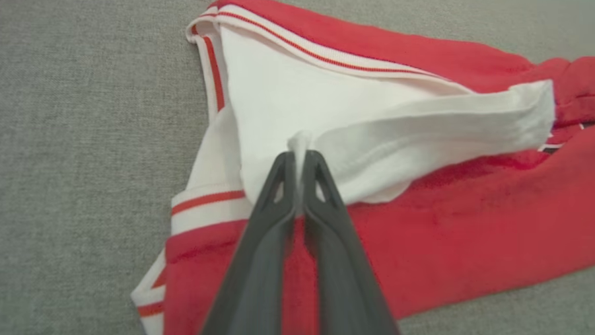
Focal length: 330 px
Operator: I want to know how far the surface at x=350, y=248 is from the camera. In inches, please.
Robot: Roughly 2.8 inches
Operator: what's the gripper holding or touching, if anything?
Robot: a bit of white fabric
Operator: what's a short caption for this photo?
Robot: gripper over red and white clothing
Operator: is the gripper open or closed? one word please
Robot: closed
